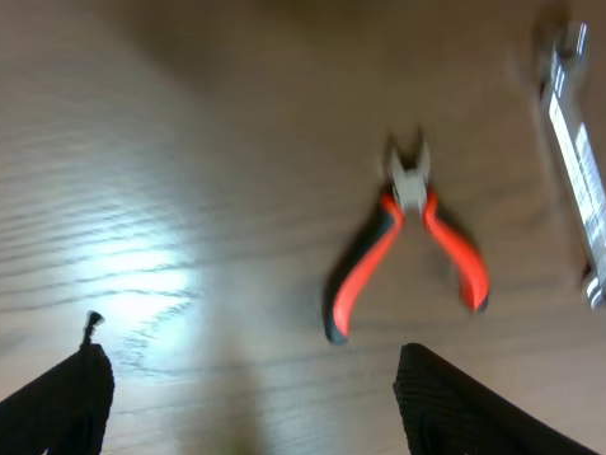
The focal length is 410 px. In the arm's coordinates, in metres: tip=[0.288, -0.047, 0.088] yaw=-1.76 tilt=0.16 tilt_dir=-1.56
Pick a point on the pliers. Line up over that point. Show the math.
Pliers: at (405, 195)
Where the gripper would land: (217, 219)
Gap right in the image ≈ 0.085 m
Gap up in the image ≈ 0.010 m
Image right, in the arm's axes = (cos(yaw), sin(yaw)) = (cos(-1.76), sin(-1.76)) = (-0.188, -0.982)
Image up, in the arm's axes = (-sin(yaw), cos(yaw)) = (0.982, -0.188)
Move = gap right × image right + gap up × image up = 0.085 × (-0.188, -0.982) + 0.010 × (0.982, -0.188) = (-0.006, -0.085) m
Target = tip + move = (0.288, -0.047) + (-0.006, -0.085) = (0.282, -0.132) m
Distance to move = √((-0.006)² + (-0.085)²) = 0.085 m
Lined up before the move (within 0.02 m)? 0.085 ≥ 0.02, so no
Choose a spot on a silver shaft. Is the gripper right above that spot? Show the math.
Silver shaft: at (562, 57)
Where the gripper would land: (217, 219)
Gap right in the image ≈ 0.150 m
Gap up in the image ≈ 0.067 m
Image right, in the arm's axes = (cos(yaw), sin(yaw)) = (cos(-1.76), sin(-1.76)) = (-0.188, -0.982)
Image up, in the arm's axes = (-sin(yaw), cos(yaw)) = (0.982, -0.188)
Move = gap right × image right + gap up × image up = 0.150 × (-0.188, -0.982) + 0.067 × (0.982, -0.188) = (0.038, -0.160) m
Target = tip + move = (0.288, -0.047) + (0.038, -0.160) = (0.326, -0.207) m
Distance to move = √(0.038² + (-0.160)²) = 0.164 m
Lined up (within 0.02 m)? 0.164 ≥ 0.02, so no
